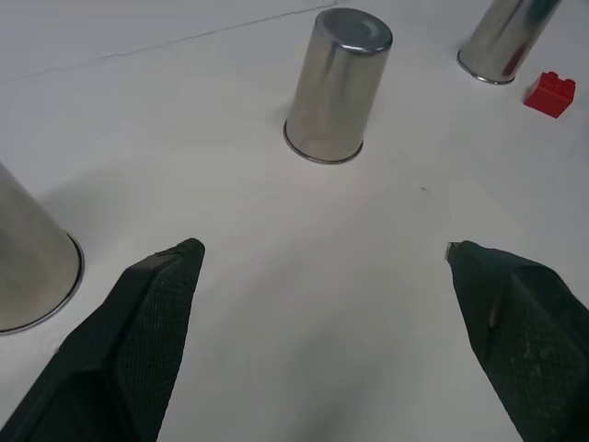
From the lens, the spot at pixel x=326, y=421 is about 0.15 m away.
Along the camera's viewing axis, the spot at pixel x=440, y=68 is 0.34 m out.
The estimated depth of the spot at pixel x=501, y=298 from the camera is 0.07 m.
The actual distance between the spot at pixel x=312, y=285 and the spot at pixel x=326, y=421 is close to 0.07 m.
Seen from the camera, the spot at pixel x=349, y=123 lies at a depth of 0.24 m.
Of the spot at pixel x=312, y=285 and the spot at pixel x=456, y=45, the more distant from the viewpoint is the spot at pixel x=456, y=45.
